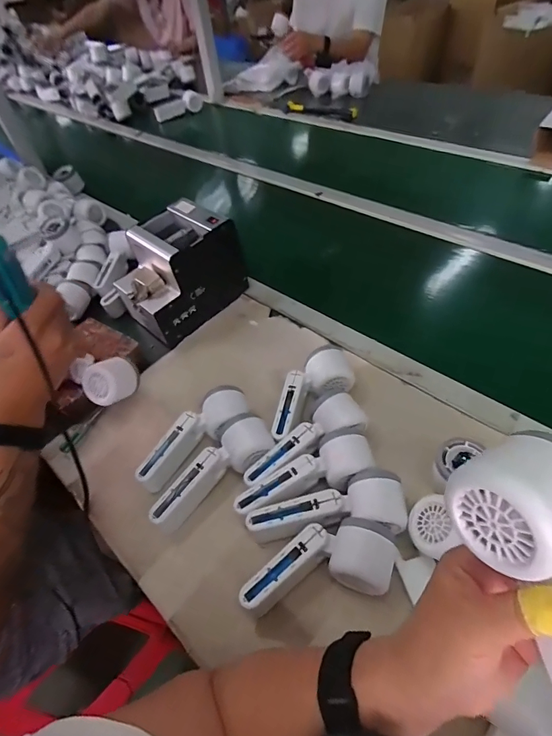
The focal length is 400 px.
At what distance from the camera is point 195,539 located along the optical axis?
45.1 centimetres

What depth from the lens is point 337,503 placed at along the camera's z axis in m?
0.421

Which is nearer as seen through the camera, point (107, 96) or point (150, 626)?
point (150, 626)

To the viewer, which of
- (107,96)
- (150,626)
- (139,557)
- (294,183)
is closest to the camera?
(139,557)

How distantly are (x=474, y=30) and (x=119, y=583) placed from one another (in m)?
2.763

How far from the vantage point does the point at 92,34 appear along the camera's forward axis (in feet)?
5.795

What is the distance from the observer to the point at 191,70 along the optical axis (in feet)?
4.555

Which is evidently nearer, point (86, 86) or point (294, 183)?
point (294, 183)

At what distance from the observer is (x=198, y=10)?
1.105 metres

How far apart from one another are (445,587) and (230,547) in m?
0.266

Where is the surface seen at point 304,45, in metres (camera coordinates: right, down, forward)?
(0.093, -1.066, 1.315)

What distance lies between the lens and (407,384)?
21.45 inches

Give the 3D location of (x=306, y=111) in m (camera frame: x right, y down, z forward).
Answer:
(0.087, -0.729, 1.134)

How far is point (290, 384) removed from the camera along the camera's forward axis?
1.736 ft

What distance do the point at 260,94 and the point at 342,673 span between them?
4.890 feet

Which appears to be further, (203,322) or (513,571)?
(203,322)

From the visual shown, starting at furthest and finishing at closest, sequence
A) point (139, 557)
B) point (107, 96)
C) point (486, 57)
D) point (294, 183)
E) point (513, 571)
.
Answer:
1. point (486, 57)
2. point (107, 96)
3. point (294, 183)
4. point (139, 557)
5. point (513, 571)

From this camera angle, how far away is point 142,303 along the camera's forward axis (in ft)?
1.992

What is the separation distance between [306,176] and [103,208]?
3.550 feet

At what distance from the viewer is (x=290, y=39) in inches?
51.27

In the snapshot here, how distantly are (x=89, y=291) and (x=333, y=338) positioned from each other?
44.5cm

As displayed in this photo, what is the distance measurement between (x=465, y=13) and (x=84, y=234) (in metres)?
2.433

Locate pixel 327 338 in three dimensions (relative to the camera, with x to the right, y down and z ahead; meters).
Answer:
(0.080, -0.045, 0.614)
